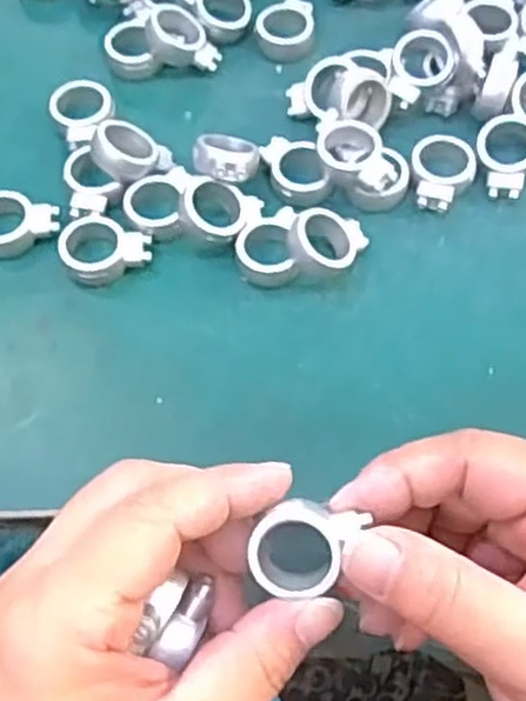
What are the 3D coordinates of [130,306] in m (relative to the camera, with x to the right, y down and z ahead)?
(-0.050, -0.016, 0.310)

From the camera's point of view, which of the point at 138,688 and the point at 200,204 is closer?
the point at 138,688

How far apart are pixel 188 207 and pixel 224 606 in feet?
0.502

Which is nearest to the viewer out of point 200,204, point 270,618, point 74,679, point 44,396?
point 74,679

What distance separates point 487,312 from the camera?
0.304 meters

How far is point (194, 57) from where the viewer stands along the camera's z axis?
363 millimetres

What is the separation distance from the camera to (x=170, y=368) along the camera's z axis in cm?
29.6

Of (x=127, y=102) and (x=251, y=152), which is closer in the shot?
(x=251, y=152)

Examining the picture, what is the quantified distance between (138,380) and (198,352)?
2.4 centimetres

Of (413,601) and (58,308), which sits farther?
(58,308)

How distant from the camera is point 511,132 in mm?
335

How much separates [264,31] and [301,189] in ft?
0.297

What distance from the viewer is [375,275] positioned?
0.313m

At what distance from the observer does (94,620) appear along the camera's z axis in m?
0.184

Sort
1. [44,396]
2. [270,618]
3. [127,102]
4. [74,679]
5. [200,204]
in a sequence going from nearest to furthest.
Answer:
[74,679] → [270,618] → [44,396] → [200,204] → [127,102]

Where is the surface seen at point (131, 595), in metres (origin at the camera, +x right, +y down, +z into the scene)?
(-0.031, 0.058, 0.188)

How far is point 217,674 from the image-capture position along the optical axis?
0.638 feet

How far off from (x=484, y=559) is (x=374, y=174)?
157 mm

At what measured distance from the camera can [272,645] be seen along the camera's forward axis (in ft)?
0.654

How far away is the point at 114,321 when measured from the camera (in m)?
0.307

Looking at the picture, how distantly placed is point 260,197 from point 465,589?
187 millimetres

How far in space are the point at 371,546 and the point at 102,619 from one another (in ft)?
0.219

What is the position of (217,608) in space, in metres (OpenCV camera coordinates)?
(-0.013, 0.073, 0.222)
